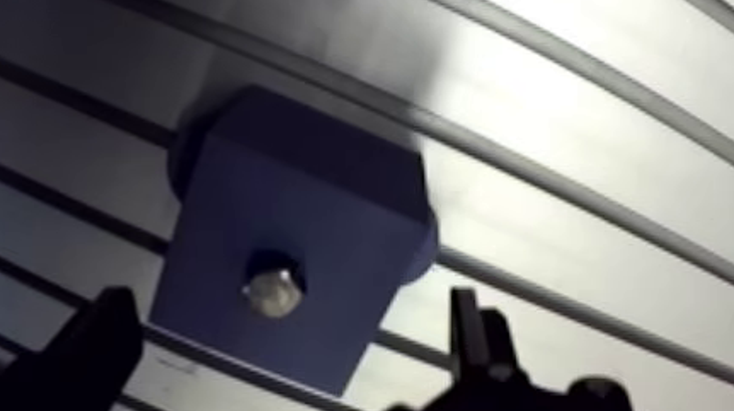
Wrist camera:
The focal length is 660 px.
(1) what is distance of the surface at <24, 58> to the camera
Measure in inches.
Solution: about 10.0in
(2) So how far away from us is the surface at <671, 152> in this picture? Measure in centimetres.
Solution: about 25.7cm
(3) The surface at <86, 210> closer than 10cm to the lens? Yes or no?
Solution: no
